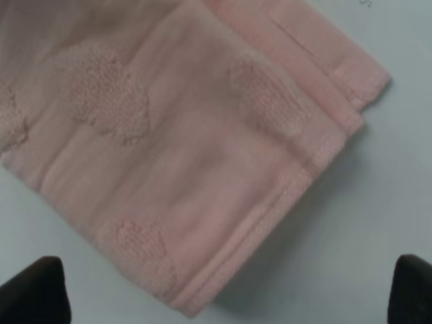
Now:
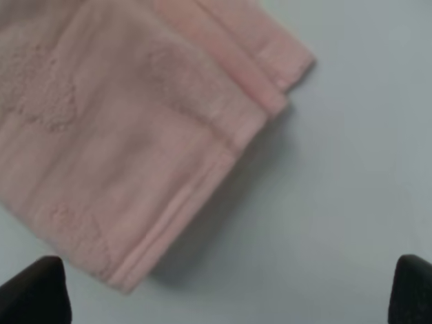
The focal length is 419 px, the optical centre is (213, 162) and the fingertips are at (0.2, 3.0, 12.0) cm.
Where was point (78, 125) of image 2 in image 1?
[150, 139]
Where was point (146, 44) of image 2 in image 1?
[225, 61]
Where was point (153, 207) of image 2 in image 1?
[224, 226]
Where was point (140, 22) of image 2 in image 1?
[221, 38]
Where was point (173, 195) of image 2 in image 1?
[246, 214]
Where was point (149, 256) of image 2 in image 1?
[218, 278]
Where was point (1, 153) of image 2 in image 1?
[68, 165]
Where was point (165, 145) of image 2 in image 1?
[239, 162]
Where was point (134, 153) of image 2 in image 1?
[206, 169]
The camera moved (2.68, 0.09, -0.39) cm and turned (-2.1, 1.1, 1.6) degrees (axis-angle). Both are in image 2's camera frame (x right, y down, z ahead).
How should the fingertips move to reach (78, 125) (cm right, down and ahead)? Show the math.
In image 1: (150, 139)
Lens distortion: small
Without the rotation = (150, 139) rotated by (2.1, -1.1, -1.6) degrees = (141, 125)
Shift in x = 141 - 78 = 63 px
Pixels from centre = 141 - 213 = -72 px
Depth = (focal length × move right - pixels from centre × move ahead) / shift = (419 × 2.68 - (-72) × (-0.39)) / 63 = (1122.92 - 28.08) / 63 = 1094.84 / 63 = 17.4 cm
Right of the camera = (x - centre x) × depth / focal length = (78 - 213) × 17.4 / 419 = -5.6 cm
Down from the camera = (y - centre y) × depth / focal length = (125 - 162) × 17.4 / 419 = -1.5 cm
From the fingertips = (right, down, depth) - fingertips = (-5.6, -1.5, 17.4) - (0.2, 3.0, 12.0) = (-5.8, -4.5, 5.4) cm
Between the fingers? no
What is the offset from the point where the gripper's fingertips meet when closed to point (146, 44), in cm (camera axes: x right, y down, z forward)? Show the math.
In image 1: (225, 61)
Lens distortion: small
Without the rotation = (225, 61) rotated by (2.1, -1.1, -1.6) degrees = (214, 44)
Shift in x = 214 - 146 = 68 px
Pixels from centre = 214 - 213 = 1 px
Depth = (focal length × move right - pixels from centre × move ahead) / shift = (419 × 2.68 - 1 × (-0.39)) / 68 = (1122.92 - (-0.39)) / 68 = 1123.31 / 68 = 16.5 cm
Right of the camera = (x - centre x) × depth / focal length = (146 - 213) × 16.5 / 419 = -2.6 cm
Down from the camera = (y - centre y) × depth / focal length = (44 - 162) × 16.5 / 419 = -4.6 cm
From the fingertips = (right, down, depth) - fingertips = (-2.6, -4.6, 16.5) - (0.2, 3.0, 12.0) = (-2.8, -7.6, 4.5) cm
Between the fingers? no
